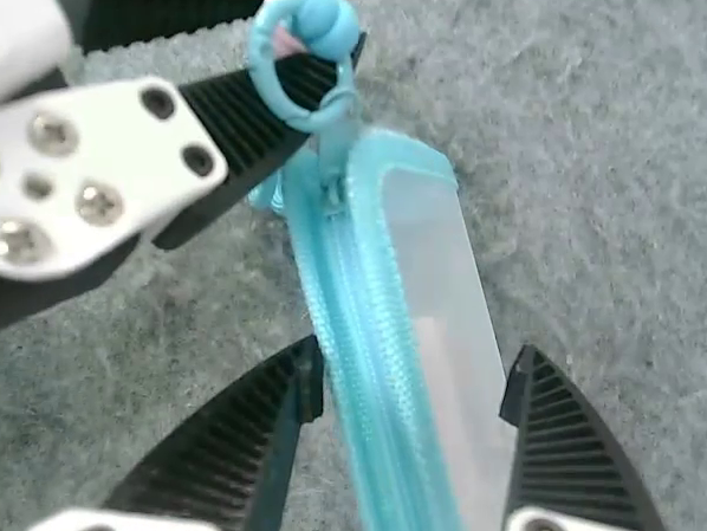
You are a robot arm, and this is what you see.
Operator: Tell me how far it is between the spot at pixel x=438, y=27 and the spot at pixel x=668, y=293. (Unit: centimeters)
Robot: 15.7 centimeters
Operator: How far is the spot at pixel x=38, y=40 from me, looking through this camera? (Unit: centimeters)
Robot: Maybe 6.9 centimeters.
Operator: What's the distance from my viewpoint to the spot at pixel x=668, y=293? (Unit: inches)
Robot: Roughly 9.3 inches.
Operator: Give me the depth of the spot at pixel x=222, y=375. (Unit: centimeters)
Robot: I'd estimate 21.7 centimeters.
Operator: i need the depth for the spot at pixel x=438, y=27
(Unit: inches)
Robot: About 9.3 inches.
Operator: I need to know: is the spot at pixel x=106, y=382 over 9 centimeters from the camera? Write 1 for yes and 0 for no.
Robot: 1
